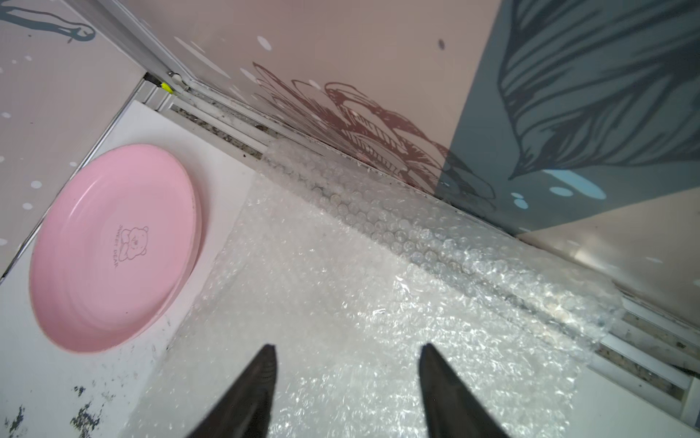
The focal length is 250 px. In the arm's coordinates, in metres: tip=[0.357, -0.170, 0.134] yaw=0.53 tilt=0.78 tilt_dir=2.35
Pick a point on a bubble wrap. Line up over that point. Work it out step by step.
Bubble wrap: at (314, 286)
Going straight down, the gripper lands at: (382, 324)
Offset right in the picture: about -0.060 m
Offset up in the picture: about 0.028 m
Picture right, in the arm's axes = (cos(yaw), sin(yaw)) = (cos(0.53), sin(0.53)) = (0.863, 0.506)
Picture up, in the arm's axes = (-sin(yaw), cos(yaw)) = (-0.506, 0.863)
Move = offset right * picture right + offset up * picture up = -0.060 * (0.863, 0.506) + 0.028 * (-0.506, 0.863) = (-0.066, -0.006) m
Goal = tip + move = (0.357, -0.170) + (-0.066, -0.006) = (0.291, -0.176) m
Length of the move = sqrt((-0.066)^2 + (-0.006)^2) = 0.066 m
Lined up before the move (within 0.02 m)? 0.066 >= 0.02, so no
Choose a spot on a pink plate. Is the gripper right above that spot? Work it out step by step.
Pink plate: at (117, 241)
Going straight down, the gripper lands at: (382, 324)
Offset right in the picture: about -0.281 m
Offset up in the picture: about 0.072 m
Picture right, in the arm's axes = (cos(yaw), sin(yaw)) = (cos(0.53), sin(0.53)) = (0.863, 0.506)
Picture up, in the arm's axes = (-sin(yaw), cos(yaw)) = (-0.506, 0.863)
Move = offset right * picture right + offset up * picture up = -0.281 * (0.863, 0.506) + 0.072 * (-0.506, 0.863) = (-0.279, -0.080) m
Goal = tip + move = (0.357, -0.170) + (-0.279, -0.080) = (0.078, -0.250) m
Length of the move = sqrt((-0.279)^2 + (-0.080)^2) = 0.290 m
Lined up (within 0.02 m)? 0.290 >= 0.02, so no
